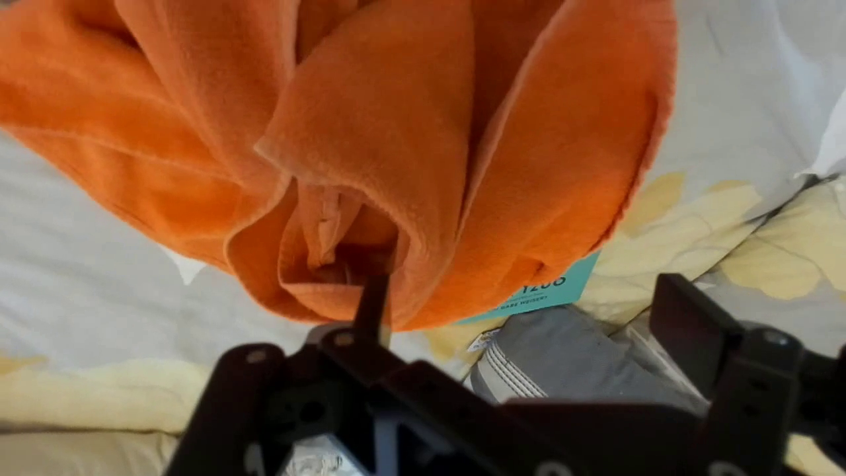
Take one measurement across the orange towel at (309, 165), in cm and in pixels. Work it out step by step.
True size ≈ 33.8 cm
Endpoints: (54, 165), (648, 165)
Size in pixels = 648 - 54 = 594 px
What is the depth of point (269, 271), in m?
0.29
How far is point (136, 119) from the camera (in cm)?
26.7
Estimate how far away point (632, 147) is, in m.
0.25
